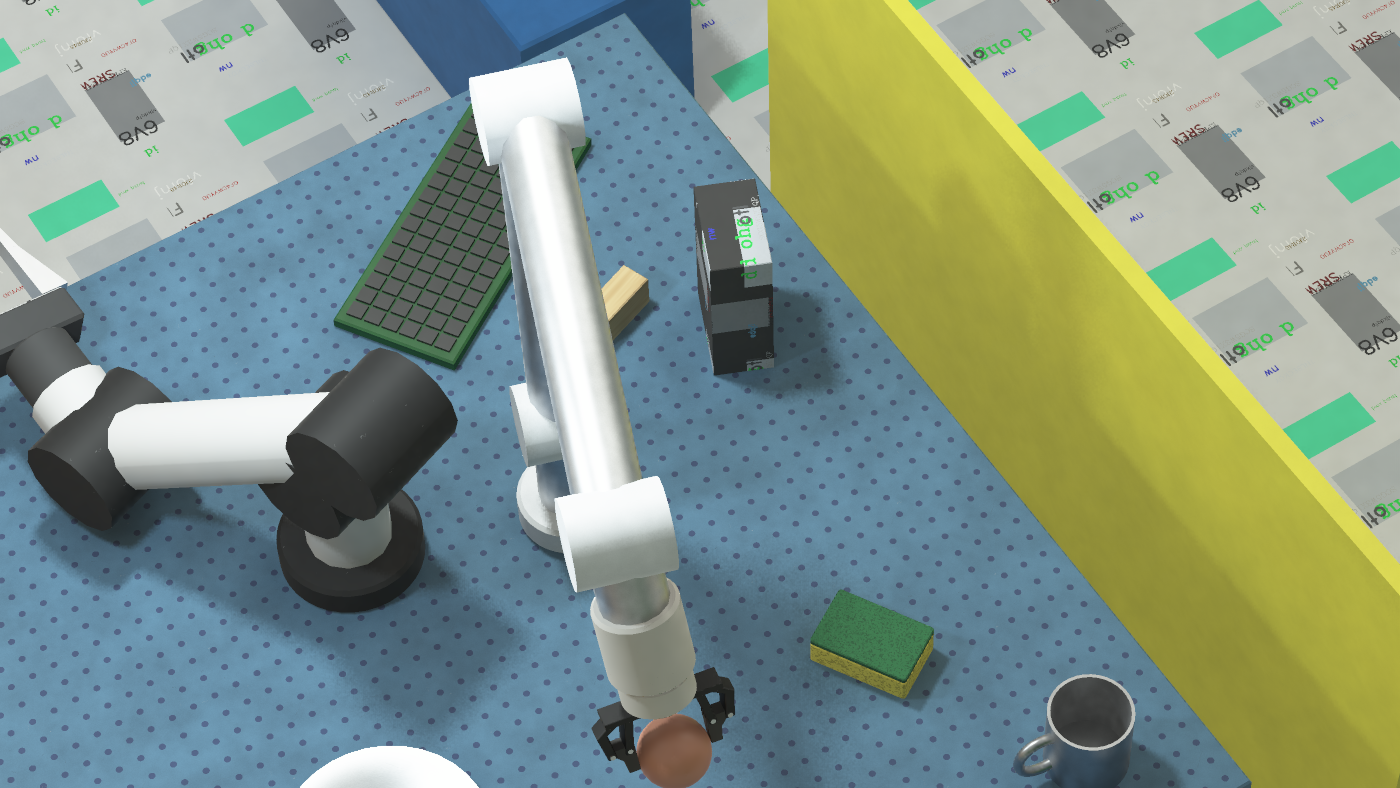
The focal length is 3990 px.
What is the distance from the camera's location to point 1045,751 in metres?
3.526

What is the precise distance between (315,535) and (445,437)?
170 millimetres

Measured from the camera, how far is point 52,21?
5.049m

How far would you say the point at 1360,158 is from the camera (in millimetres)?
4870

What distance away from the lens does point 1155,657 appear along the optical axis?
13.450 feet

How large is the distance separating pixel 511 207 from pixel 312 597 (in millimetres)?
560

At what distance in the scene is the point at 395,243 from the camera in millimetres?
3882

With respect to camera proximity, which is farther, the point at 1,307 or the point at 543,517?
the point at 1,307

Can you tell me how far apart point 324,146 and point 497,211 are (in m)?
1.060

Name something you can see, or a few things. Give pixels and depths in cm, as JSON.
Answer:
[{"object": "box", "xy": [734, 276], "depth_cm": 367.6}, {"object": "keyboard", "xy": [439, 258], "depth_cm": 386.8}]

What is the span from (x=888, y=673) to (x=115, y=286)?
0.875 m

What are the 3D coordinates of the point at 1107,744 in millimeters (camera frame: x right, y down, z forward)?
(363, 312, 3553)

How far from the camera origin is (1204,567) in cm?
387.6

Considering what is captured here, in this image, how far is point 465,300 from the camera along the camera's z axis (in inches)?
151.09

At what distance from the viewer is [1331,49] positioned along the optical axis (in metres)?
4.971

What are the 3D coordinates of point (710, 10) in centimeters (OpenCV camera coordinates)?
(1.3, -48.4, 503.2)

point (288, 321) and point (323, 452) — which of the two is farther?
point (288, 321)

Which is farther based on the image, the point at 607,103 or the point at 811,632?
the point at 607,103
